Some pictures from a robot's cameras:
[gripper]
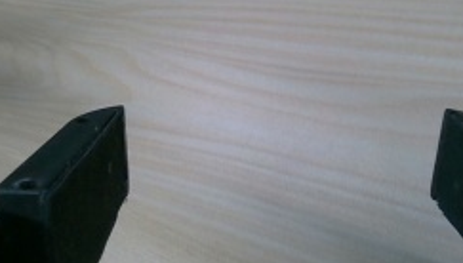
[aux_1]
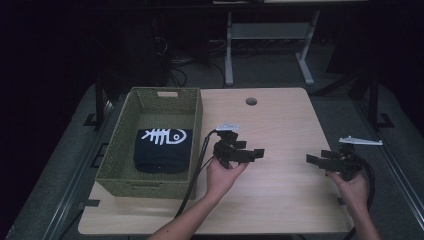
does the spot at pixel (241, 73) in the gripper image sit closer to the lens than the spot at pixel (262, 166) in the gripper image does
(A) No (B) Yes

A

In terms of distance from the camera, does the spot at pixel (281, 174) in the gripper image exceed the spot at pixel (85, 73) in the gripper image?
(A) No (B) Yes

A

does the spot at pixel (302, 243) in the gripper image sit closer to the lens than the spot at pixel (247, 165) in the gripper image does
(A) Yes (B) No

A

